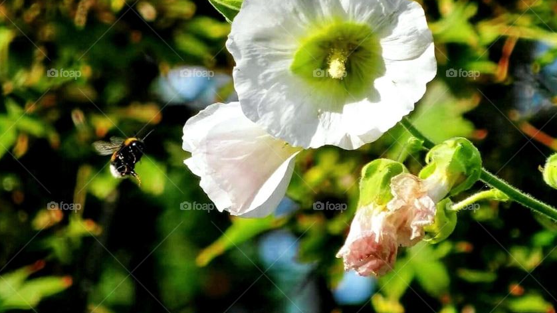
What distance separates the white hollyhock flower at pixel <330, 54> from the camera in cm?

about 54.8 centimetres

Which would the camera see as farther away: the green leaf at pixel <237, 236> or the wilted pink flower at pixel <391, 224>?

the green leaf

Depth to point <421, 41>, please. [cm]

about 50.7 centimetres

Does point <179, 220> lie farther from the camera than point <232, 181>? Answer yes or no.

yes

Camera distance of point <38, 59> in cm?

about 81.4 centimetres

